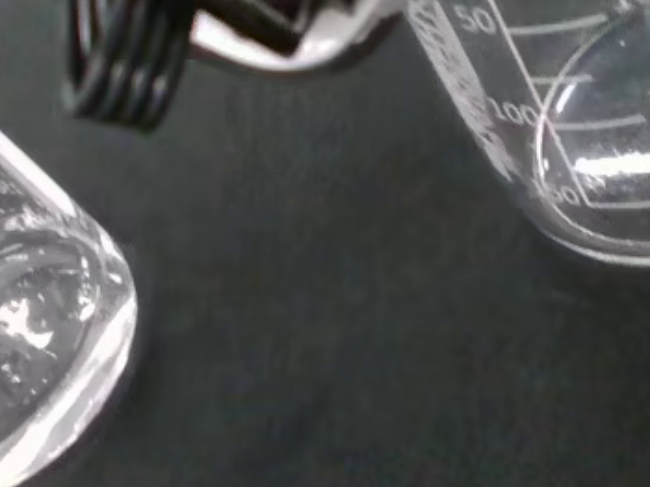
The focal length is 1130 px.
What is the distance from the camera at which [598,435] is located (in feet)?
0.531

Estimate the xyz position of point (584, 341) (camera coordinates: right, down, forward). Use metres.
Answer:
(0.040, 0.015, 0.172)

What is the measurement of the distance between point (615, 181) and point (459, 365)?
0.041 meters

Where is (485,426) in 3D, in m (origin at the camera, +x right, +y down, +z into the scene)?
(0.024, 0.028, 0.171)

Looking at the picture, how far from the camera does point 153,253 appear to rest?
22.9cm

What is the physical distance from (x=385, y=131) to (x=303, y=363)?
5.2 cm

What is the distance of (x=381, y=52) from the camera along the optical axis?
235mm

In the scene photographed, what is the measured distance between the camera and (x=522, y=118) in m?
0.151

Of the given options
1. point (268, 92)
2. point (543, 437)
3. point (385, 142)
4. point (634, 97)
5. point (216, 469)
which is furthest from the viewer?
point (268, 92)

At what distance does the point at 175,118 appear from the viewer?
253mm

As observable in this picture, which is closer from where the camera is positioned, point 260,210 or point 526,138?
point 526,138

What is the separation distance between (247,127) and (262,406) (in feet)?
0.231

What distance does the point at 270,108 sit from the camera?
240 mm

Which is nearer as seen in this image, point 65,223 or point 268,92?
point 65,223

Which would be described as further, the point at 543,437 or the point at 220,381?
the point at 220,381

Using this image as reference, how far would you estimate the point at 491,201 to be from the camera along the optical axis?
7.78 inches

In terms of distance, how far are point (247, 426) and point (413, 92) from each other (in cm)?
7.5

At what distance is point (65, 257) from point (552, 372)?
9.0 centimetres

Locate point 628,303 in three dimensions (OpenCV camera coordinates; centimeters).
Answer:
(4.6, 0.9, 17.3)

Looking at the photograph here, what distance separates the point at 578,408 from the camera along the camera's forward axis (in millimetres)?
166

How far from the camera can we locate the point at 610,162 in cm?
15.4

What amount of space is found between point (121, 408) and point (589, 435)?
8.8cm

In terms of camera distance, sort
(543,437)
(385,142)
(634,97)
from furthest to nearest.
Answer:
(385,142) > (543,437) > (634,97)
